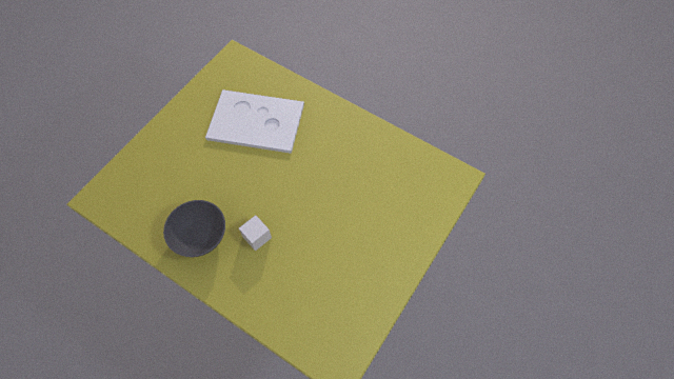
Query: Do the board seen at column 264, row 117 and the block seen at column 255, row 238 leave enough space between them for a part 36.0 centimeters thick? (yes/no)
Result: no
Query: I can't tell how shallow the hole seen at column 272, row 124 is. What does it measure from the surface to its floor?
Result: approximately 0.6 centimeters
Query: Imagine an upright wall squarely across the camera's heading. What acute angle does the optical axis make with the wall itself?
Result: approximately 28°
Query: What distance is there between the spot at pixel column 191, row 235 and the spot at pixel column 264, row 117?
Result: approximately 32.8 centimeters
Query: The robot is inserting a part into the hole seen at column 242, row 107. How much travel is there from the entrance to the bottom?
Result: approximately 0.4 centimeters
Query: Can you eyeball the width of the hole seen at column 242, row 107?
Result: approximately 4.1 centimeters
